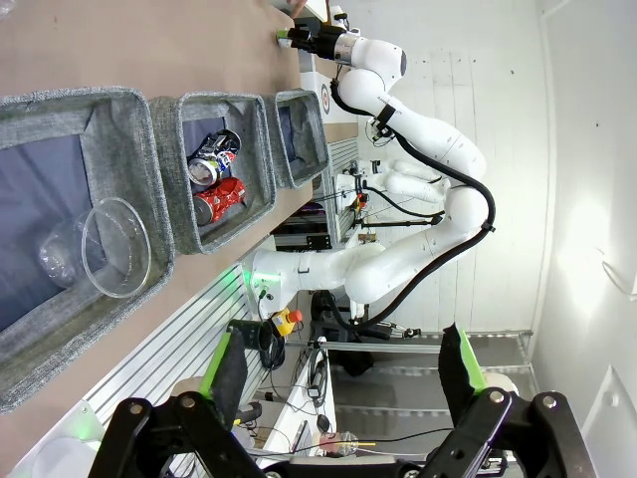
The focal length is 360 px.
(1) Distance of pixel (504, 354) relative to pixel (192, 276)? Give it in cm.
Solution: 419.1
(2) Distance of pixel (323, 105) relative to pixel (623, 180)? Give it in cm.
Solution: 218.1
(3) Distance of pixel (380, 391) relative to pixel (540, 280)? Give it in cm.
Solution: 221.8
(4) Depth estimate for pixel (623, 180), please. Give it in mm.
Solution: 1897
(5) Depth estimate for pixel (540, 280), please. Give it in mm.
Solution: 3610
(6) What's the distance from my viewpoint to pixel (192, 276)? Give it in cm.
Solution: 56.4
